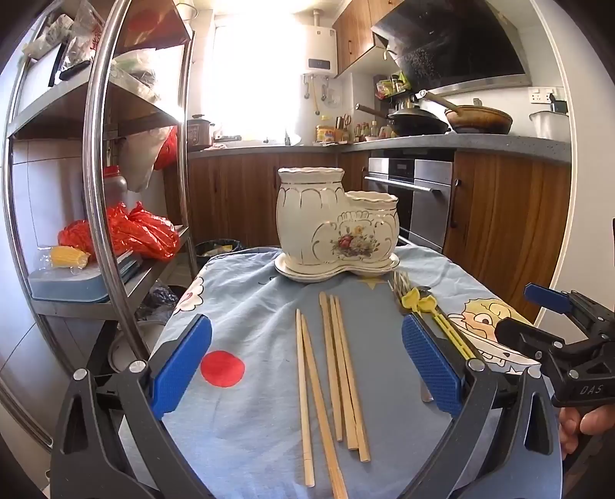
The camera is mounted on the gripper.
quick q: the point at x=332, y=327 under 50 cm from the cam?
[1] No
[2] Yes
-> [2]
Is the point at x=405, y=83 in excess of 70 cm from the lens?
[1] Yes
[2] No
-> [1]
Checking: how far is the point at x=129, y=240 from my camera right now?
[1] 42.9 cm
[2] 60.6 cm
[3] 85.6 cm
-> [1]
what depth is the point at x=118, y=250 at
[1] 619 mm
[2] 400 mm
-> [2]
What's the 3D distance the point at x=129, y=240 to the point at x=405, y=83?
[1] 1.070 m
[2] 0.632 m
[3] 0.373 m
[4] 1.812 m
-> [4]
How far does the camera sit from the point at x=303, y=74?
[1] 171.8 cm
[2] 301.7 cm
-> [1]
